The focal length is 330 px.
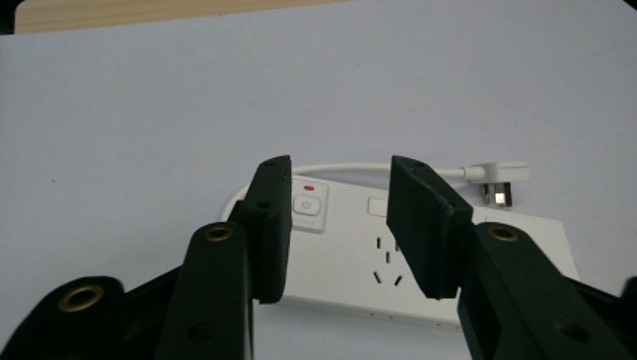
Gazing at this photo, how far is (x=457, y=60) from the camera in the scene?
1.231ft

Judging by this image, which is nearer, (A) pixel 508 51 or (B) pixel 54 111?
(B) pixel 54 111

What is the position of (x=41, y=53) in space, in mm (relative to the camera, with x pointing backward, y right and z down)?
(-297, -255, -117)

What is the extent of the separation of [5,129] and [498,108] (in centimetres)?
44.5

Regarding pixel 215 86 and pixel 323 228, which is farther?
pixel 215 86

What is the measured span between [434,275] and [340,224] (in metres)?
0.140

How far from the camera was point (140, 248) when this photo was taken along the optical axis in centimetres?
22.2

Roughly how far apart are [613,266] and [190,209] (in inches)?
13.33

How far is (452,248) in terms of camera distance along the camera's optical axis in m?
0.080

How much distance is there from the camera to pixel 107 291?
6.1 cm

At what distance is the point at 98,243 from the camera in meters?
0.219

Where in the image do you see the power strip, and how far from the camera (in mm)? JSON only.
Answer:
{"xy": [353, 255], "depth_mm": 212}

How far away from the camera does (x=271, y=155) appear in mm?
275

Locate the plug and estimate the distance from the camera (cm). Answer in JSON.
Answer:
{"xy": [498, 180], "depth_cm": 25.4}

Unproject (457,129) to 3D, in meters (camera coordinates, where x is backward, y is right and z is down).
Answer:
(-0.318, 0.136, -0.050)

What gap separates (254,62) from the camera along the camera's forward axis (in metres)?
0.329

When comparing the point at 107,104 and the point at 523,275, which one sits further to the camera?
the point at 107,104

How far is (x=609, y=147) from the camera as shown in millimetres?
330

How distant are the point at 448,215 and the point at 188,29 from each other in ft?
1.160
